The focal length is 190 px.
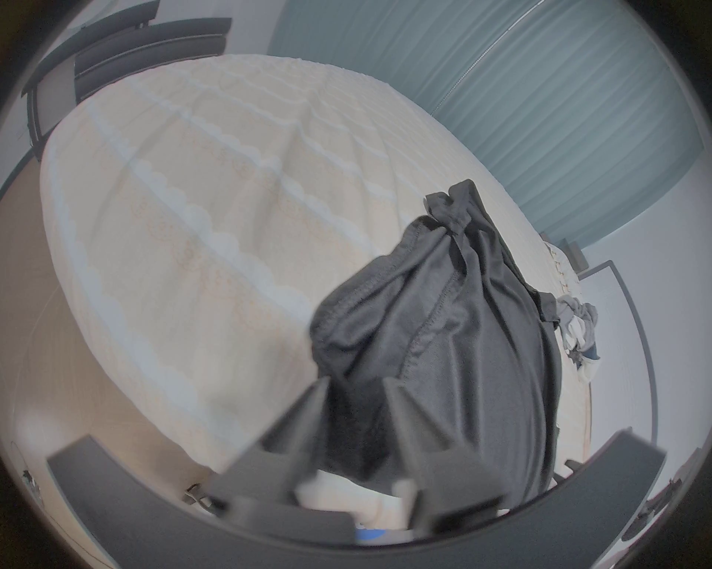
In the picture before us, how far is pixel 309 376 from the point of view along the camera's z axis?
99mm

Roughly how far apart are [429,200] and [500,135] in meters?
1.481

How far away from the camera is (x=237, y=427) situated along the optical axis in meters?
0.074

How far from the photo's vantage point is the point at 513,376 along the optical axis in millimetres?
181

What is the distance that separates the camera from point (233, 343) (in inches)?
3.47

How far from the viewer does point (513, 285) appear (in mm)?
255

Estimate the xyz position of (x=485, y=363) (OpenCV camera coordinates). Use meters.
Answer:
(0.131, 0.080, 0.162)

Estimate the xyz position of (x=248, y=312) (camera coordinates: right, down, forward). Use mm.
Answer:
(-59, 15, 97)

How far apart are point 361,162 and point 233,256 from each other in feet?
0.581

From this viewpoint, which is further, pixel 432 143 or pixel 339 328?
pixel 432 143

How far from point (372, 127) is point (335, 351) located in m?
0.346

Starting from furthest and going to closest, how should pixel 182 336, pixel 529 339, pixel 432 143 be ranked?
1. pixel 432 143
2. pixel 529 339
3. pixel 182 336

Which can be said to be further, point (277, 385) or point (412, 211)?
point (412, 211)

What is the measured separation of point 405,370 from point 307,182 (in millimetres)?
165

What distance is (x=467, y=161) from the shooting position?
59.7cm

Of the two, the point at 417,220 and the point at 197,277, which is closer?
the point at 197,277

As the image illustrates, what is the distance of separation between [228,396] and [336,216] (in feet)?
0.464

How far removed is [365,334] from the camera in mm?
118

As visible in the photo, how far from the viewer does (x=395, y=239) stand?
166mm

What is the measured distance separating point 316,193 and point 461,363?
0.191 m

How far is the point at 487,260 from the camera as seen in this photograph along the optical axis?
226 mm

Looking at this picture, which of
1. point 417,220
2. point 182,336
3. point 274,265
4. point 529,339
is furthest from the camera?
point 529,339

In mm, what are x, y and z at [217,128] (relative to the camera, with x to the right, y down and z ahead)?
(-135, -153, 129)
